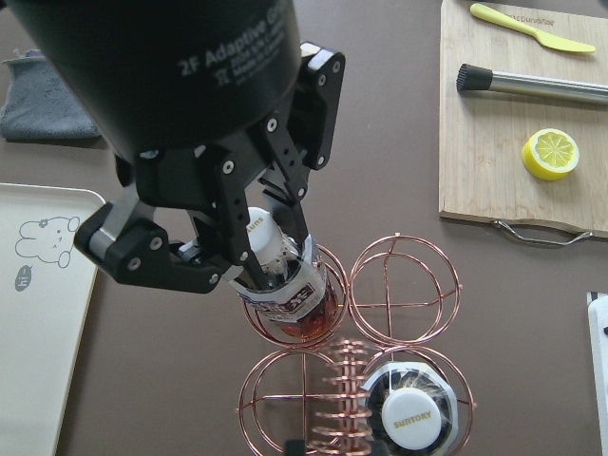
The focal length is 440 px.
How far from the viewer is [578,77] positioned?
1.917ft

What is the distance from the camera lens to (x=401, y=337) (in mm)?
465

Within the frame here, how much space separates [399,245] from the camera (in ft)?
1.643

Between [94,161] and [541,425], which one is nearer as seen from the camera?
[541,425]

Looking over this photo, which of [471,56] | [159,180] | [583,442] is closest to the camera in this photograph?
[159,180]

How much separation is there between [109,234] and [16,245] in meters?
0.384

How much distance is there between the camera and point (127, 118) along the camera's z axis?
13.9 centimetres

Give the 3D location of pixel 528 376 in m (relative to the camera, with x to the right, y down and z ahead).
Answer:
(0.232, 0.151, 0.456)

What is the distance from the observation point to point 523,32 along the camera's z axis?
1.989ft

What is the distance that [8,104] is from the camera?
53.2 centimetres

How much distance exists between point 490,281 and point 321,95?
0.360 metres

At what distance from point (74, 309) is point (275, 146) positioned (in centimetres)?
36.1

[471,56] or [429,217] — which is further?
[471,56]

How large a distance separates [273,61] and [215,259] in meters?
0.112

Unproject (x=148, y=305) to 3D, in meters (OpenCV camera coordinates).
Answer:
(-0.164, 0.079, 0.466)

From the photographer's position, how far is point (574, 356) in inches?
18.30

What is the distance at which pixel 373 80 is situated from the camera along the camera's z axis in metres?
0.580

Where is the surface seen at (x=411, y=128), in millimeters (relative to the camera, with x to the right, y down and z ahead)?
(135, -128, 556)

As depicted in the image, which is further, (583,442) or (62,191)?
(62,191)

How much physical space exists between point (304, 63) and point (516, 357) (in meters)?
0.399

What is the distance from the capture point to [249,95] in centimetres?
14.4

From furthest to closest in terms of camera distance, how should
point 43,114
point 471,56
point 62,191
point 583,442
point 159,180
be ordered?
point 471,56 → point 43,114 → point 62,191 → point 583,442 → point 159,180

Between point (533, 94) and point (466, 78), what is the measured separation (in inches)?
3.58
